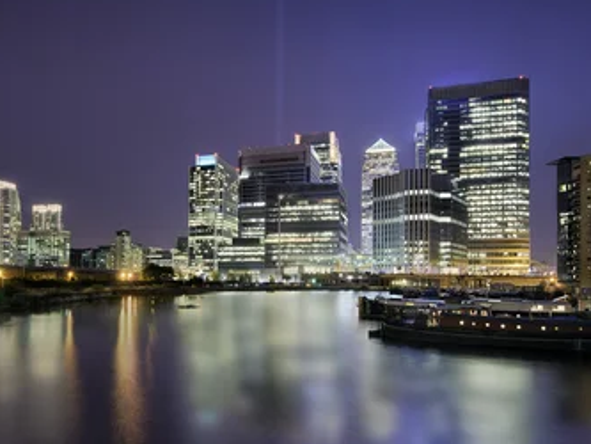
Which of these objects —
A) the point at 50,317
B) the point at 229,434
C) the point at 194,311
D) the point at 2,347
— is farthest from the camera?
the point at 194,311

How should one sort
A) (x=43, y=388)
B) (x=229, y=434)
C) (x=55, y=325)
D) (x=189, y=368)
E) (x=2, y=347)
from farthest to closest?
(x=55, y=325)
(x=2, y=347)
(x=189, y=368)
(x=43, y=388)
(x=229, y=434)

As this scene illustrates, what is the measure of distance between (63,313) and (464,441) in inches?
2018

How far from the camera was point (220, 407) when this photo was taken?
692 inches

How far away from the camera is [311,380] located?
22.8 metres

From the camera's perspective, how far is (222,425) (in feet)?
50.5

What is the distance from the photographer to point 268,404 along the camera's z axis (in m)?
18.3

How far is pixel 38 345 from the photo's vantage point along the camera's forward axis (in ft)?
103

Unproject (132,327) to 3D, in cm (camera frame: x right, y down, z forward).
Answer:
(-1399, 911, 4292)

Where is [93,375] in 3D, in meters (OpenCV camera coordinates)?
(-9.22, 7.02, 22.54)

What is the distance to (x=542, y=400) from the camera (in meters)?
19.4

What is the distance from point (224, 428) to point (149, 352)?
16.3 metres

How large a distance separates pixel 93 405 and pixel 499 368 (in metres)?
19.4

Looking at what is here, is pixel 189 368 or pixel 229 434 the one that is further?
pixel 189 368

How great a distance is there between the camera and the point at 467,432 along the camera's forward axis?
15.3 meters

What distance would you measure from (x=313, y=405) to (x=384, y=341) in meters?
19.0

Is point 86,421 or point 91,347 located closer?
point 86,421

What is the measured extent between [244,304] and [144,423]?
209 ft

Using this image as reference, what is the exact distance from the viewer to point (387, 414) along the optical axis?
17.3 metres

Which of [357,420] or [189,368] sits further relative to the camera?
[189,368]

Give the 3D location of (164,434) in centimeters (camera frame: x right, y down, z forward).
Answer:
(-383, 619, 1436)

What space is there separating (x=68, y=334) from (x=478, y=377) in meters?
28.7

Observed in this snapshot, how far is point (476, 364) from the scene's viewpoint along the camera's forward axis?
27.0 meters
